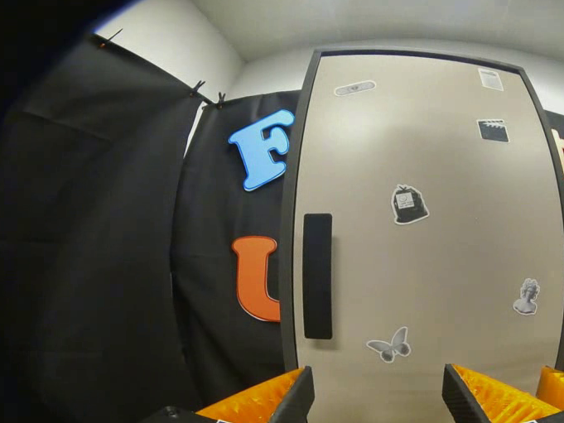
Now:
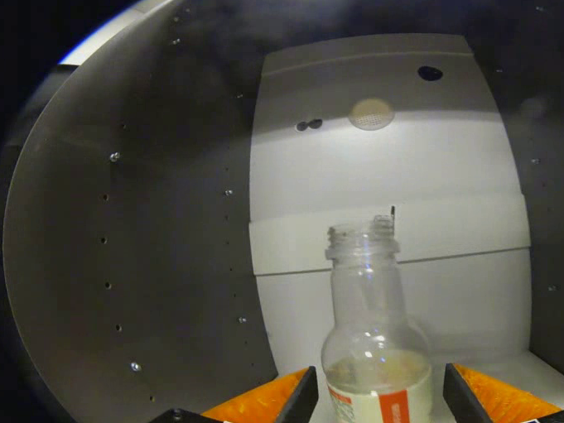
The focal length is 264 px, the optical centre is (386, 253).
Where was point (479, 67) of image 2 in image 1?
hidden
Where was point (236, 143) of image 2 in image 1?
hidden
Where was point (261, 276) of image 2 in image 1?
[338, 280]
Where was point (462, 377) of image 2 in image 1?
on the gripper
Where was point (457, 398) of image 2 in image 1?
on the gripper
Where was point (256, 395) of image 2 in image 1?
on the gripper
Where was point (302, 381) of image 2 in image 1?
on the gripper
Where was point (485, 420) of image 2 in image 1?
on the gripper
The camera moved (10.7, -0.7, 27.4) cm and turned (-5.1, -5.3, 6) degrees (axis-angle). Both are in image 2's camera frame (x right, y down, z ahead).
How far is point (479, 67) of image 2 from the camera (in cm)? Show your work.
Match in image 1: hidden, so can't triangulate
Depth by eye ≈ 28.9 cm
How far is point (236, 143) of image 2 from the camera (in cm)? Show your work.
Match in image 1: hidden, so can't triangulate
Depth by eye ≈ 26.1 cm
